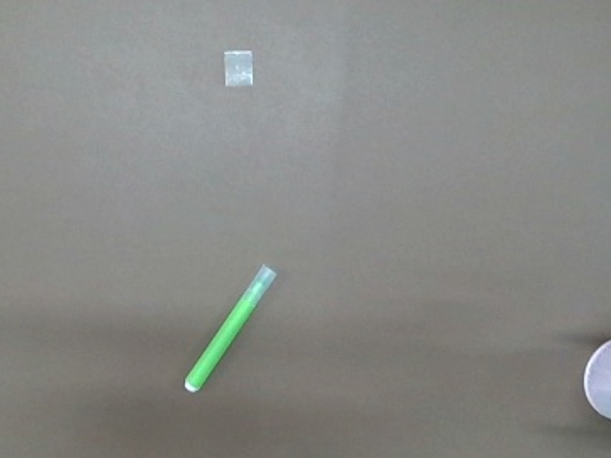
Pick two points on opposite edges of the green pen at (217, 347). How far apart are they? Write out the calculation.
Actual span ≈ 13.1 cm
Edge pixels: (188, 390), (270, 269)
Span in the image = √((270 − 188)² + (390 − 269)²) = 146 px
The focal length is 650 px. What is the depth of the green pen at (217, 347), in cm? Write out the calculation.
Distance from the camera = focal length × actual span ÷ span in the image = 650 × 13.1 ÷ 146 = 58.3 cm
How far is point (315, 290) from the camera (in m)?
0.584
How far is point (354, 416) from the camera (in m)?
0.598
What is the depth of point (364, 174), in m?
0.570
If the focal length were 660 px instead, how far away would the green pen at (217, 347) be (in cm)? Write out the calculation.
Distance from the camera = focal length × actual span ÷ span in the image = 660 × 13.1 ÷ 146 = 59.2 cm
